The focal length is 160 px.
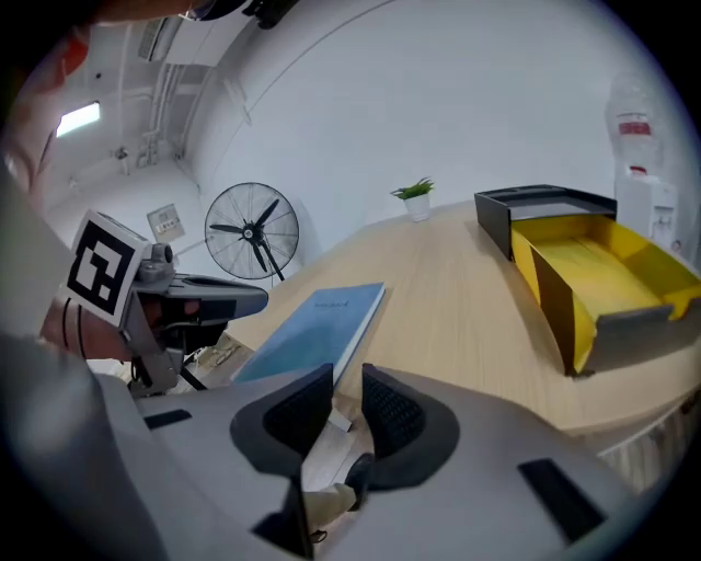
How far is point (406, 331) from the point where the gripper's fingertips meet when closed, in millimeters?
90

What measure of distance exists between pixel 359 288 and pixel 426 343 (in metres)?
0.141

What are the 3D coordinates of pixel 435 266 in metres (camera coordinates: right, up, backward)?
(0.150, 0.026, -0.257)

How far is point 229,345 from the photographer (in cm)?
184.5

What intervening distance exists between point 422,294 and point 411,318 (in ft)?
0.157

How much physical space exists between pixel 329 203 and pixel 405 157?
593 mm

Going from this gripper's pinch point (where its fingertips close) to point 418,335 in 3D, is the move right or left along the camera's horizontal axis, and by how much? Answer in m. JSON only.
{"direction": "right", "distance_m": 0.079}

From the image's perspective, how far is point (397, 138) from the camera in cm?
70.7

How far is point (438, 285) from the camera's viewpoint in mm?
209

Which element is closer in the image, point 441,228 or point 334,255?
point 441,228

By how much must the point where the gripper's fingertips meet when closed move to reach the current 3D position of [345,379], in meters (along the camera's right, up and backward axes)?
(0.006, -0.039, -0.038)

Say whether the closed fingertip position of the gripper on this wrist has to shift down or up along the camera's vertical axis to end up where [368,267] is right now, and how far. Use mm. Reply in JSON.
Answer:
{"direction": "up", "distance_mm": 85}

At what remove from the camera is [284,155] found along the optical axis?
1.051m

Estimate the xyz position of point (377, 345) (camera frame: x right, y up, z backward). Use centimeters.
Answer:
(3.2, -6.5, -16.1)

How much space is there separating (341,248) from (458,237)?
0.451 metres

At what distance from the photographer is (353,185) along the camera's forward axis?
97.3 cm

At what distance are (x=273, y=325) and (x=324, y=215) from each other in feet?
3.531

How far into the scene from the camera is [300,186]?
114.4 cm

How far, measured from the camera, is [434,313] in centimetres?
16.8

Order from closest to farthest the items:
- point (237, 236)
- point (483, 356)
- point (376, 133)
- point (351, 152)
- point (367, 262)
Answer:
point (483, 356)
point (367, 262)
point (376, 133)
point (351, 152)
point (237, 236)

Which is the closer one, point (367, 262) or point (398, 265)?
point (398, 265)

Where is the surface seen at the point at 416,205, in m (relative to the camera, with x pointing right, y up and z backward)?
(0.272, 0.298, -0.576)

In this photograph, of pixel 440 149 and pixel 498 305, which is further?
pixel 440 149

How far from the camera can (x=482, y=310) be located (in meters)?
0.140

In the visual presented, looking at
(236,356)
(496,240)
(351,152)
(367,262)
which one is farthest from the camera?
(236,356)

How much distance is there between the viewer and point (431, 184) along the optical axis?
0.538 m

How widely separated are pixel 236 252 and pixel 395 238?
124.7 cm
